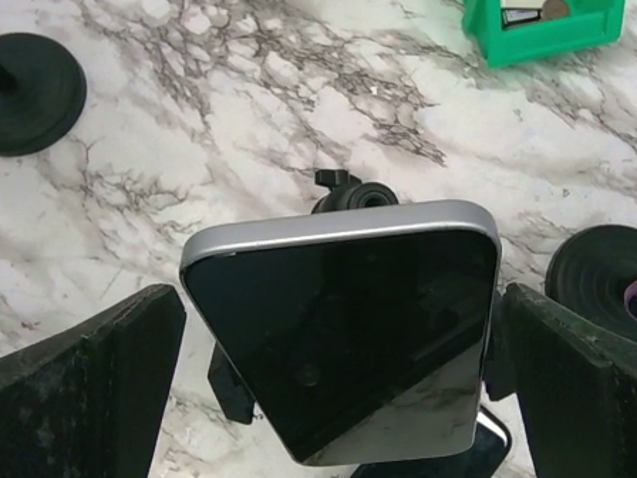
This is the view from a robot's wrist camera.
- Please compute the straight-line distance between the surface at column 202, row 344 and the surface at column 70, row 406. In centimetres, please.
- 34.2 centimetres
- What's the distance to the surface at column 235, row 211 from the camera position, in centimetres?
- 45.9 centimetres
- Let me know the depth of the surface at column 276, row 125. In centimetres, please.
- 47.7 centimetres
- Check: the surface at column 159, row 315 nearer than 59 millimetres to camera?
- no
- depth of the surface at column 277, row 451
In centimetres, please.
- 41.0 centimetres
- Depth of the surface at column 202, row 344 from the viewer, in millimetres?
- 432 millimetres
